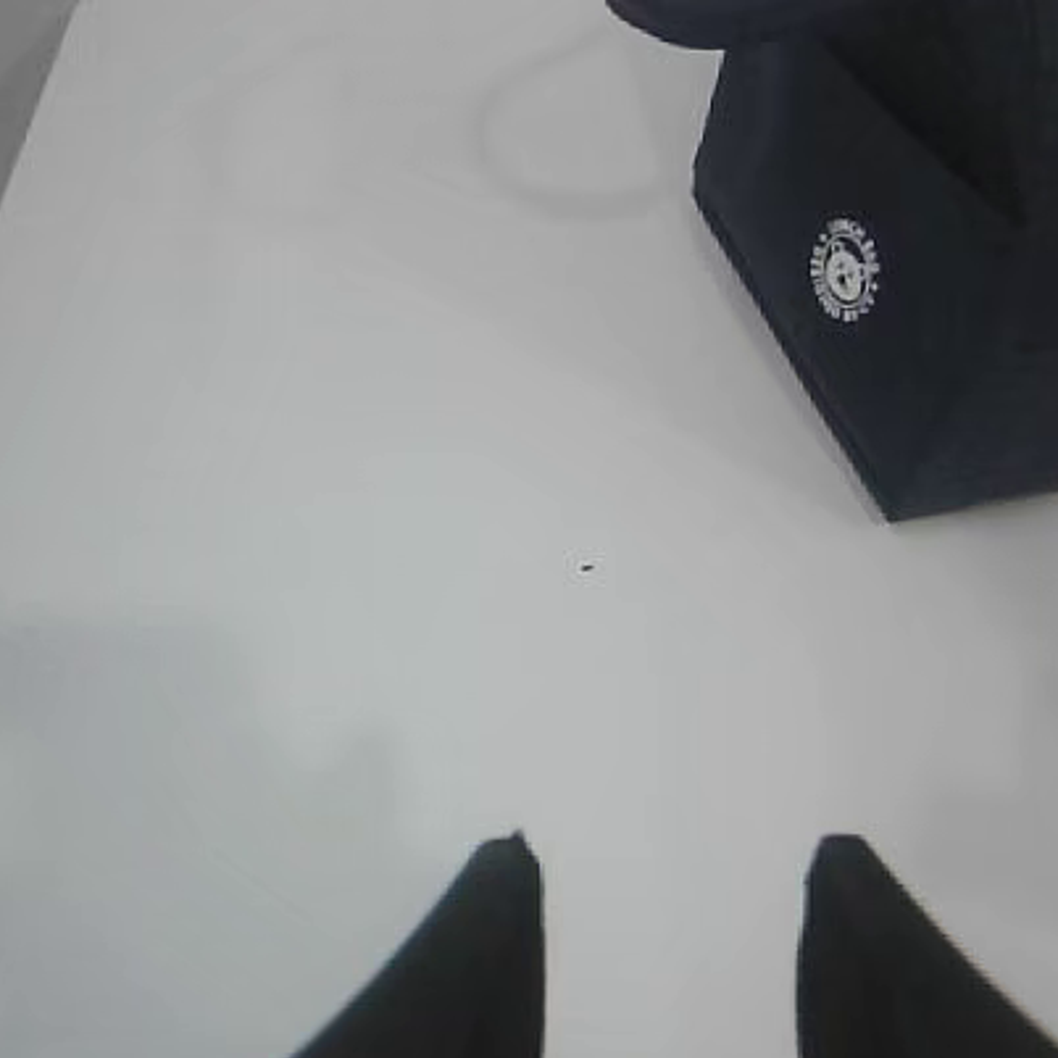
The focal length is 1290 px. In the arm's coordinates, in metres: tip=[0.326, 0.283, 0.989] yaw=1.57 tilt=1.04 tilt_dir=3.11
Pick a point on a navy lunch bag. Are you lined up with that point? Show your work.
Navy lunch bag: at (990, 238)
Spot straight below the gripper: below the picture
Error right in the picture: about 0.101 m
Error up in the picture: about 0.268 m
Picture right, in the arm's axes = (cos(yaw), sin(yaw)) = (cos(1.57), sin(1.57)) = (0.001, 1.000)
Picture up, in the arm's axes = (-sin(yaw), cos(yaw)) = (-1.000, 0.001)
Move = error right * picture right + error up * picture up = 0.101 * (0.001, 1.000) + 0.268 * (-1.000, 0.001) = (-0.268, 0.101) m
Goal = tip + move = (0.326, 0.283) + (-0.268, 0.101) = (0.058, 0.384) m
Distance to move = sqrt((-0.268)^2 + 0.101^2) = 0.286 m
Lined up (within 0.02 m)? 0.286 >= 0.02, so no
